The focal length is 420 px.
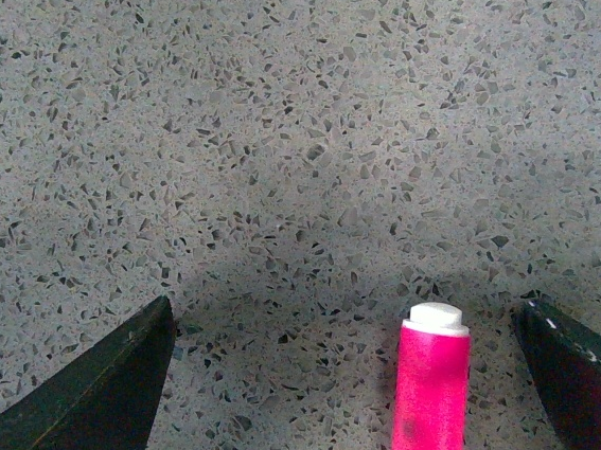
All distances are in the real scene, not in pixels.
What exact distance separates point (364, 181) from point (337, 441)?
0.209ft

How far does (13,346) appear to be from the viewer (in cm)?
10.9

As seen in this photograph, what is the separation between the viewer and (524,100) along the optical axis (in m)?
0.11

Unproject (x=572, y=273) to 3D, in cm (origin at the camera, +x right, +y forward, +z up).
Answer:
(6.7, 10.2, -1.2)

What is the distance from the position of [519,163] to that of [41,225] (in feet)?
0.41

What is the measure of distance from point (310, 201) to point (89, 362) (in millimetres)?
60

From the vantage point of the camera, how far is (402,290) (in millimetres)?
104

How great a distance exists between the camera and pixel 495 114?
107 millimetres

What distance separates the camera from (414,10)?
4.38 inches

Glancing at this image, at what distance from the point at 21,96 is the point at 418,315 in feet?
0.39

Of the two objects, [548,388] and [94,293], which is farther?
[94,293]

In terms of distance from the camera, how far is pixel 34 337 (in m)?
0.11

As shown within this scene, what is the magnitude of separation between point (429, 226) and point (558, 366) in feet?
0.13

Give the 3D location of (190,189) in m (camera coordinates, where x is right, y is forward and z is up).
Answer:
(-0.029, 0.110, 0.009)

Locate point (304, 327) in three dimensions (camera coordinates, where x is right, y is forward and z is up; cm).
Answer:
(0.1, 10.5, -2.5)

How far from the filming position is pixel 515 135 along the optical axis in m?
0.11

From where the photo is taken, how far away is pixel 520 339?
0.311 feet

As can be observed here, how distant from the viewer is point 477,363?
10.1 centimetres

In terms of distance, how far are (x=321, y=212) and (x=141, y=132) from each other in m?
0.05

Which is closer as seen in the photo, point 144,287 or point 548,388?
point 548,388

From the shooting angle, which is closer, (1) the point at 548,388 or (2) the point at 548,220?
(1) the point at 548,388
